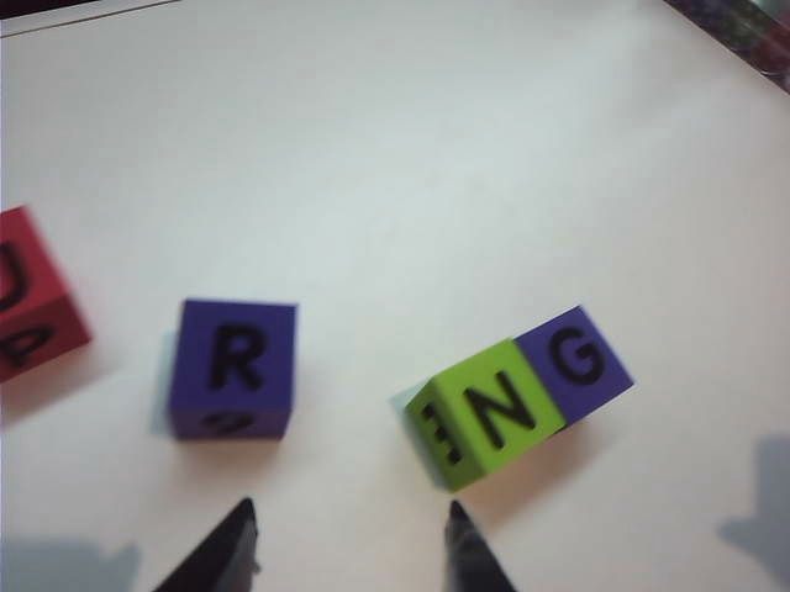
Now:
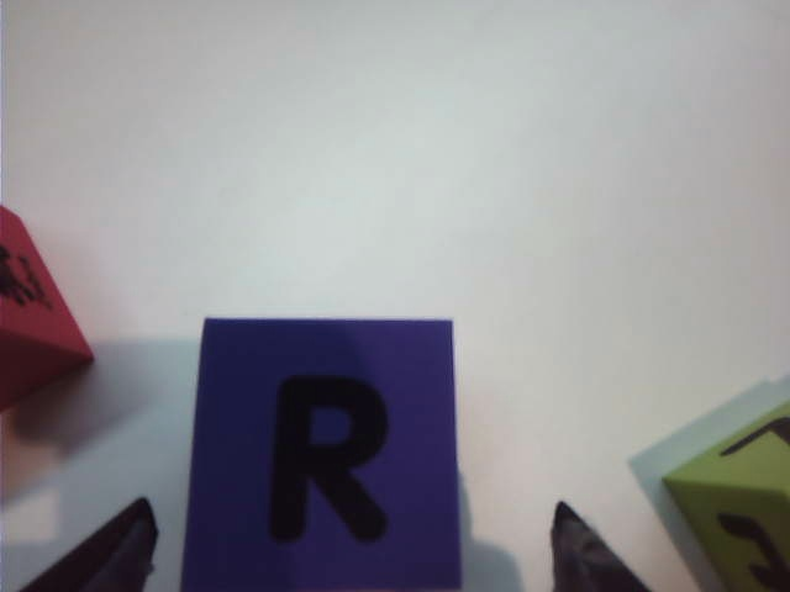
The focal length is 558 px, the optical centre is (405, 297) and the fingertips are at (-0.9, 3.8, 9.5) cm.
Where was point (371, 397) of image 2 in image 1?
[259, 334]
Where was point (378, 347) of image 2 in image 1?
[263, 314]
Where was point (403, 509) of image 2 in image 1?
[270, 378]
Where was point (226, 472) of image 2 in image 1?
[193, 360]
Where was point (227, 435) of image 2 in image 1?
[193, 345]
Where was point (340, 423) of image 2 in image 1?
[244, 343]
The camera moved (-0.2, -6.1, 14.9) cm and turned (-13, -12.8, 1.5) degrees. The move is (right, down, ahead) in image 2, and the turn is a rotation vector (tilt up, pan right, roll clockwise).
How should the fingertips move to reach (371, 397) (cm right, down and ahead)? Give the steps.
Same point in image 1: (259, 334)
Lens distortion: small
Corrected for the turn = (259, 334) rotated by (13, 12.8, -1.5) degrees = (386, 209)
Parallax in y = 209 - 397 = -188 px
Pixels from centre = 209 - 297 = -88 px
Depth = (focal length · move down - pixels from centre · move ahead) / parallax = (558 · (-6.1) - (-88) · 14.9) / (-188) = (-3403.8 - (-1311.2)) / (-188) = -2092.6 / (-188) = 11.1 cm
Right of the camera = (x - centre x) · depth / focal length = (371 - 405) · 11.1 / 558 = -0.7 cm
Down from the camera = (y - centre y) · depth / focal length = (397 - 297) · 11.1 / 558 = 2.0 cm
From the fingertips = (right, down, depth) - fingertips = (-0.7, 2.0, 11.1) - (-0.9, 3.8, 9.5) = (0.2, -1.8, 1.6) cm
Is that point where the fingertips would close? no
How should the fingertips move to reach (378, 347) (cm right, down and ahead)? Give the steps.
Same point in image 1: (263, 314)
Lens distortion: small
Corrected for the turn = (263, 314) rotated by (13, 12.8, -1.5) degrees = (389, 189)
Parallax in y = 189 - 347 = -158 px
Pixels from centre = 189 - 297 = -108 px
Depth = (focal length · move down - pixels from centre · move ahead) / parallax = (558 · (-6.1) - (-108) · 14.9) / (-158) = (-3403.8 - (-1609.2)) / (-158) = -1794.6 / (-158) = 11.4 cm
Right of the camera = (x - centre x) · depth / focal length = (378 - 405) · 11.4 / 558 = -0.6 cm
Down from the camera = (y - centre y) · depth / focal length = (347 - 297) · 11.4 / 558 = 1.0 cm
From the fingertips = (right, down, depth) - fingertips = (-0.6, 1.0, 11.4) - (-0.9, 3.8, 9.5) = (0.3, -2.8, 1.9) cm
Is that point where the fingertips would close? no
